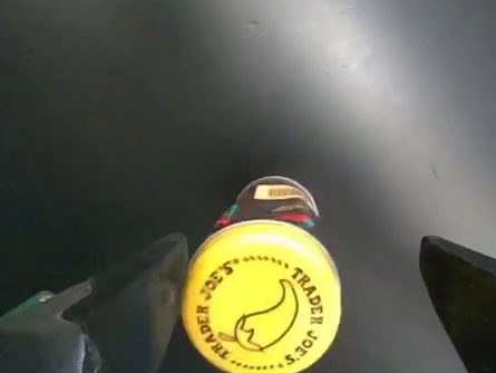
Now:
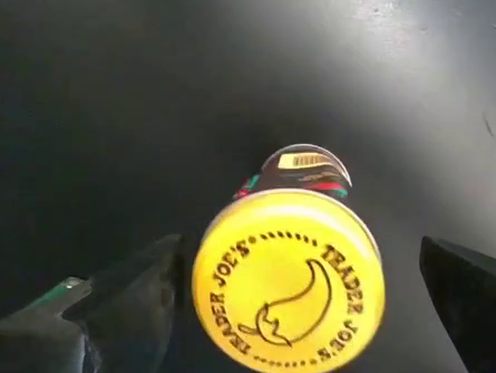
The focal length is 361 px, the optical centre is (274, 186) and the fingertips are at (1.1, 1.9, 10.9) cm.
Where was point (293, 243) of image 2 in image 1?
[269, 265]
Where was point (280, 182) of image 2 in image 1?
[257, 211]
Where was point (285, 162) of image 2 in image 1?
[261, 193]
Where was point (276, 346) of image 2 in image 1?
[251, 352]
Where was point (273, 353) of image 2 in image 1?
[247, 358]
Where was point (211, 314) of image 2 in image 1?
[196, 323]
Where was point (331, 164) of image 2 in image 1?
[300, 197]
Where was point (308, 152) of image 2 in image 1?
[280, 184]
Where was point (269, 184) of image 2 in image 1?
[247, 214]
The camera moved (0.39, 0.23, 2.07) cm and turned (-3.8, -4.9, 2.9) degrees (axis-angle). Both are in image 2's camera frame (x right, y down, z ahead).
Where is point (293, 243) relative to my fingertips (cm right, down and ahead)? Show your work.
In image 1: (269, 265)
Lens distortion: small
Corrected for the turn = (269, 265) rotated by (3.8, 4.9, -2.9) degrees = (303, 240)
Shift in x = 303 - 293 = 10 px
Pixels from centre = 303 - 274 = 29 px
Depth = (focal length * move right - pixels from centre * move ahead) / shift = (361 * 0.39 - 29 * 2.07) / 10 = (140.79 - 60.03) / 10 = 80.76 / 10 = 8.1 cm
Right of the camera = (x - centre x) * depth / focal length = (293 - 274) * 8.1 / 361 = 0.4 cm
Down from the camera = (y - centre y) * depth / focal length = (243 - 186) * 8.1 / 361 = 1.3 cm
Offset = (right, down, depth) - fingertips = (0.4, 1.3, 8.1) - (1.1, 1.9, 10.9) = (-0.7, -0.6, -2.8) cm
Between the fingers? maybe
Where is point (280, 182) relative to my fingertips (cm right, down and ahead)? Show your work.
In image 1: (257, 211)
Lens distortion: small
Corrected for the turn = (257, 211) rotated by (3.8, 4.9, -2.9) degrees = (289, 187)
Shift in x = 289 - 280 = 9 px, too small to triangulate
Depth ~ 11.3 cm
Right of the camera = (x - centre x) * depth / focal length = (280 - 274) * 11.3 / 361 = 0.2 cm
Down from the camera = (y - centre y) * depth / focal length = (182 - 186) * 11.3 / 361 = -0.1 cm
Offset = (right, down, depth) - fingertips = (0.2, -0.1, 11.3) - (1.1, 1.9, 10.9) = (-0.9, -2.0, 0.4) cm
Between the fingers? maybe
